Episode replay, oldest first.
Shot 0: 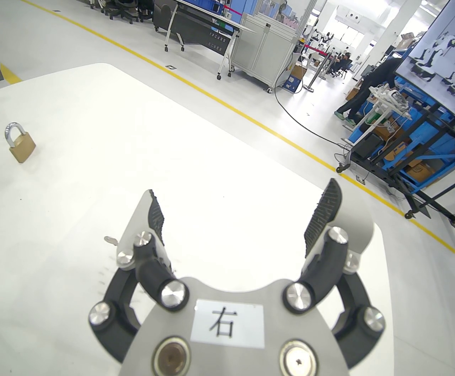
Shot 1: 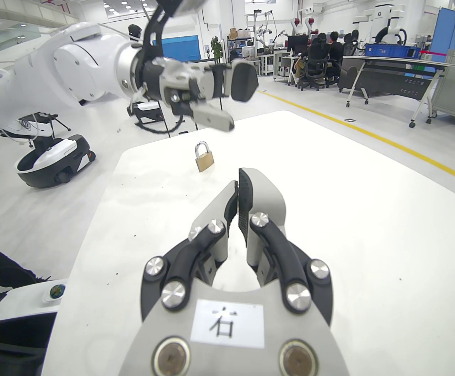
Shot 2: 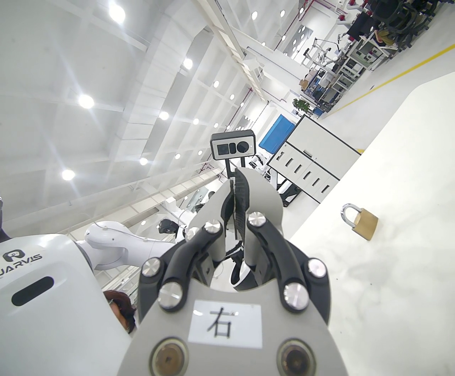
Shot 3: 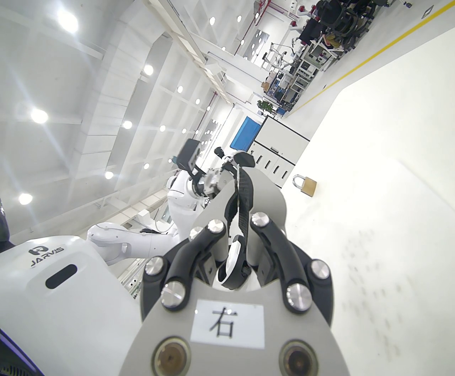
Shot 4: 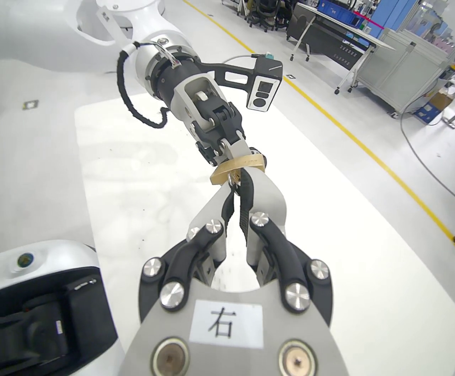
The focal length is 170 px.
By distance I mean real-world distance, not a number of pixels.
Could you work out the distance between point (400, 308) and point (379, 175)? Approximately 1.77 m
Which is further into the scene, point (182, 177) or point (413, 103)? Point (413, 103)
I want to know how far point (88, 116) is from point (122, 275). Approximately 0.46 m
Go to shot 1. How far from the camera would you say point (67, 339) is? Approximately 0.16 m
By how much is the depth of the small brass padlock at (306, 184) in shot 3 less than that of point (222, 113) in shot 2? 6.52 m
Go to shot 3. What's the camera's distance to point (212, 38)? Approximately 5.37 m
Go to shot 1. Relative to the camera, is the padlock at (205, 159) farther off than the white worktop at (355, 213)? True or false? True
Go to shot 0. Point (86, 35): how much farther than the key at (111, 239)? Approximately 2.18 m
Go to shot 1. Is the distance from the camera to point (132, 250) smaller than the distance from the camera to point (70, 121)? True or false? True
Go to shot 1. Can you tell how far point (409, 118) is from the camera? Approximately 2.20 m
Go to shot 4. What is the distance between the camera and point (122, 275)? Approximately 0.28 m
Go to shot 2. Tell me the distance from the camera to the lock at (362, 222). Approximately 0.28 m
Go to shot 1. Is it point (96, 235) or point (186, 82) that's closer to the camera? Point (186, 82)
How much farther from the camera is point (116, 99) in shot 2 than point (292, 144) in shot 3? 0.93 m
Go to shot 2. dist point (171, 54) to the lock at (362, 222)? Approximately 4.65 m
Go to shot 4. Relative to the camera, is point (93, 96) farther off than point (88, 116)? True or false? True
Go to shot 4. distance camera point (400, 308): Approximately 0.30 m
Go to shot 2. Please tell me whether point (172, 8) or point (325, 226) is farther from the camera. Point (172, 8)
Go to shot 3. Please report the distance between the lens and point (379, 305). Approximately 0.16 m
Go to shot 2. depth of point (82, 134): Approximately 3.24 m
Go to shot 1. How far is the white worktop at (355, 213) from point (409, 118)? Approximately 3.14 m
